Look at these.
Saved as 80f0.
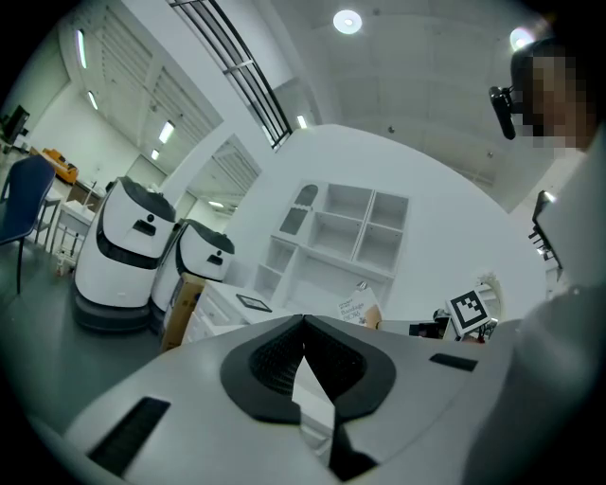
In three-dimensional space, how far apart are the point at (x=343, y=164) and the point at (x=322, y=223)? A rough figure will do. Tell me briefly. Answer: Best guess: 3 feet.
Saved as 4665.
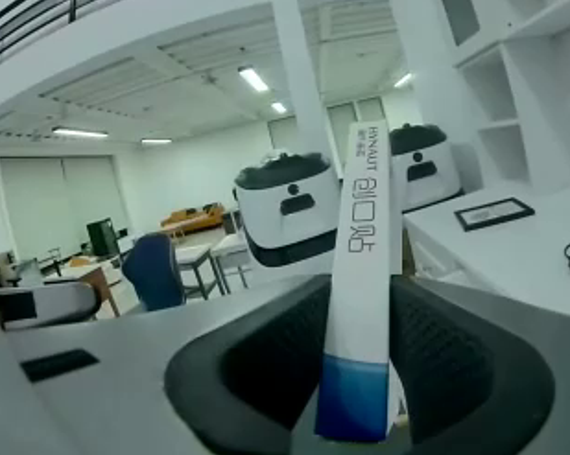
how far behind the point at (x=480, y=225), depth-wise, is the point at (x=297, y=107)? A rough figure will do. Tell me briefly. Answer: About 4 feet.
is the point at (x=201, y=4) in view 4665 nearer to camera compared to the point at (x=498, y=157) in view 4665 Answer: No
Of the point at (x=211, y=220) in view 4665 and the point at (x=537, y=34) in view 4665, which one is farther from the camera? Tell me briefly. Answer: Farther: the point at (x=211, y=220) in view 4665
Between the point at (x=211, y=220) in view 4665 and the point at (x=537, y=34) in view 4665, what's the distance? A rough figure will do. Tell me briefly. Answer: I'd say 20 feet.
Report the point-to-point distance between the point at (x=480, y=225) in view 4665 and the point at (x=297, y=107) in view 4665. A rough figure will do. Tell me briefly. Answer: Roughly 5 feet.
